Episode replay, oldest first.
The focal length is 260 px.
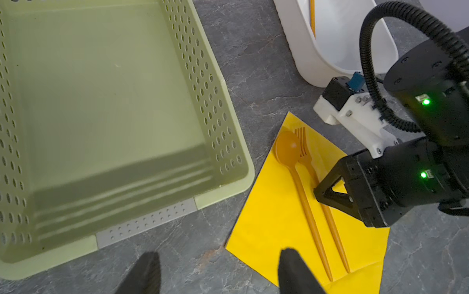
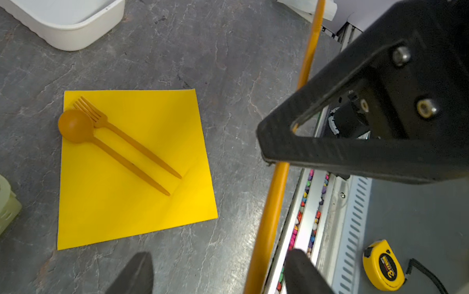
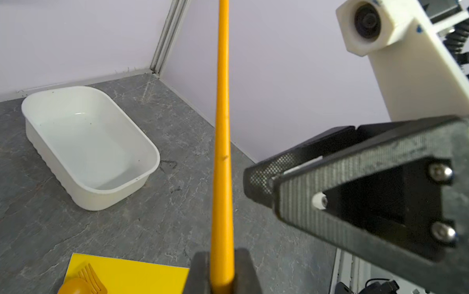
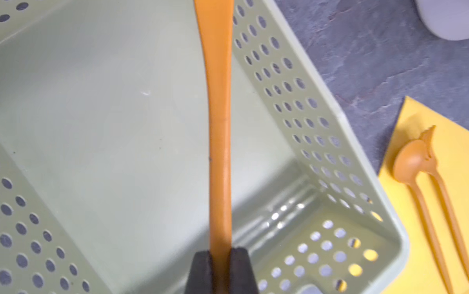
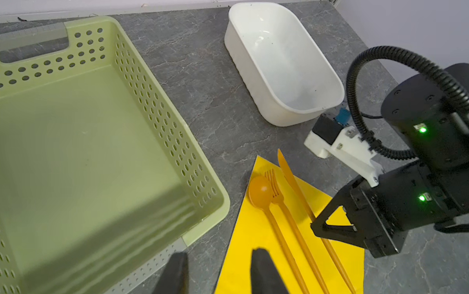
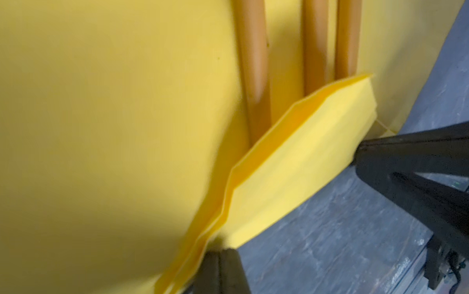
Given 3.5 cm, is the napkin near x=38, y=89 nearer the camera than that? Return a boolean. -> false
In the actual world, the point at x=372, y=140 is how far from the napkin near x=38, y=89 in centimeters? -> approximately 13.7 cm
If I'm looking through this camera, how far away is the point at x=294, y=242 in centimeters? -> approximately 13.5 cm
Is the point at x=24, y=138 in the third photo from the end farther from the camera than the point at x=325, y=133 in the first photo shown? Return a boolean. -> false
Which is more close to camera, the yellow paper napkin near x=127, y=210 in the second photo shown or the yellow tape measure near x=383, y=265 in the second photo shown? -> the yellow paper napkin
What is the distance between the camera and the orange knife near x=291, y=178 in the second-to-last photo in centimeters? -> approximately 43.9 cm
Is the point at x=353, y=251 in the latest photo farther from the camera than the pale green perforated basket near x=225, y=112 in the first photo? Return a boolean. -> false
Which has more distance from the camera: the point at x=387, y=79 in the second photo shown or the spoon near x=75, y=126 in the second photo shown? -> the spoon near x=75, y=126 in the second photo shown
